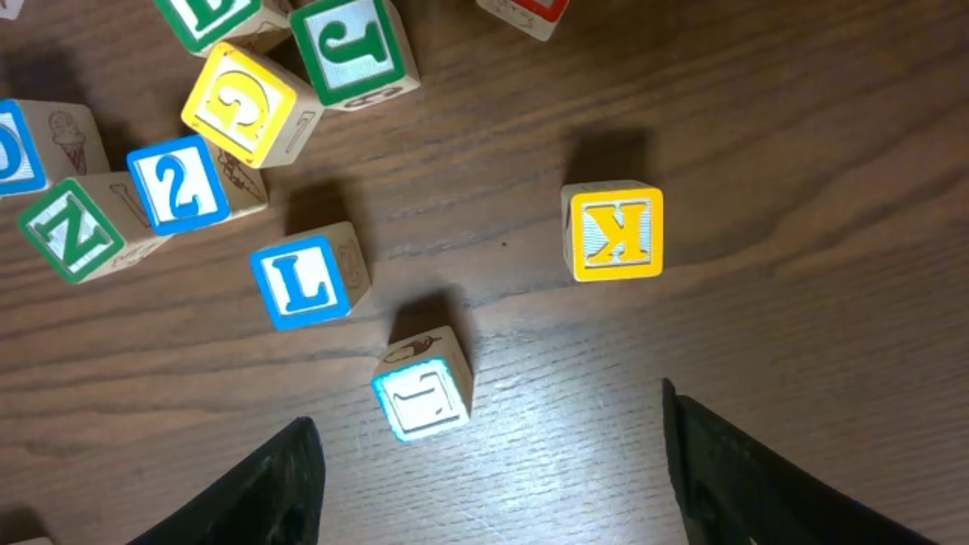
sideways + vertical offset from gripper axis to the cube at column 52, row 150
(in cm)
left 15.1; up 3.9
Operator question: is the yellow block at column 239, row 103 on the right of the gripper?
no
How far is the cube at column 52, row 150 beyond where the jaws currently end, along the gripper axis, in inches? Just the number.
3.9
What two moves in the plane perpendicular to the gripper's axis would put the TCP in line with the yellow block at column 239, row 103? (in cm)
left 7.8; up 5.5
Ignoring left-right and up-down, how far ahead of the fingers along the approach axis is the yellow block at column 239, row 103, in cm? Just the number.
9.4
